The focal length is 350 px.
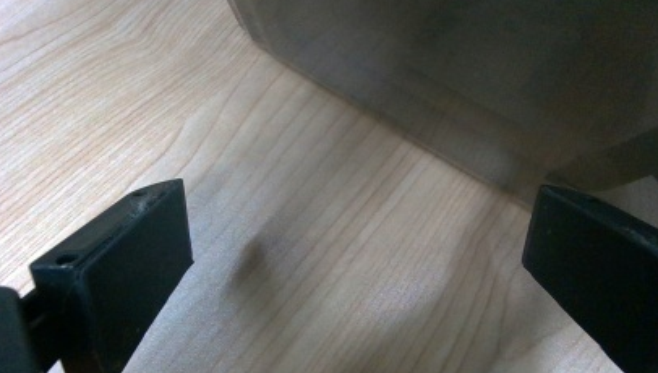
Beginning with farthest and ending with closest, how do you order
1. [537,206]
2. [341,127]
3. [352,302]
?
[341,127] → [352,302] → [537,206]

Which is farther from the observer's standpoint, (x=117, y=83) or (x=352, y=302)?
(x=117, y=83)

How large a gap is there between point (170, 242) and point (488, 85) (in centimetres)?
8.1

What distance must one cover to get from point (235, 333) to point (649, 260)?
0.100 meters

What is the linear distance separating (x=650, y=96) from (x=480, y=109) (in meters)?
0.028

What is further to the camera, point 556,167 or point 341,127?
point 341,127

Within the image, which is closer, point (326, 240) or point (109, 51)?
point (326, 240)

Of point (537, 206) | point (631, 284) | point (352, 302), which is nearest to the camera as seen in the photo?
point (631, 284)

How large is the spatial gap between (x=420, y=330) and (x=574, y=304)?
4.3cm

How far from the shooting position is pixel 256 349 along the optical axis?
0.343 feet

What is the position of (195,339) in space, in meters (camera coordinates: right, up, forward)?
(-0.041, -0.046, 0.106)

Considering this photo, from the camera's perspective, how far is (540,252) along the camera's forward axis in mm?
84

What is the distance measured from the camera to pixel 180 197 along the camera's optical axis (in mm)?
83

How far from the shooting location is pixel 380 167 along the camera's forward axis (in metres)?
0.123

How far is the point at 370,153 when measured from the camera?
0.125 metres

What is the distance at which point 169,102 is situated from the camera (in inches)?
5.31

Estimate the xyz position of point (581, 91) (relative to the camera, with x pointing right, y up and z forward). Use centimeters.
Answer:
(4.9, 1.8, 6.9)

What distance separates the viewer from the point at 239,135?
0.129 meters

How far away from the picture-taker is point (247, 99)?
0.440 ft

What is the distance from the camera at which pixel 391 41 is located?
8.9cm

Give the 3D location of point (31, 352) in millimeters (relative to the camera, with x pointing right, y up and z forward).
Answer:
(-40, -22, 46)

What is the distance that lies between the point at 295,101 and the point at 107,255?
89 mm

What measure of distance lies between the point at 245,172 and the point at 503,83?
0.275 ft
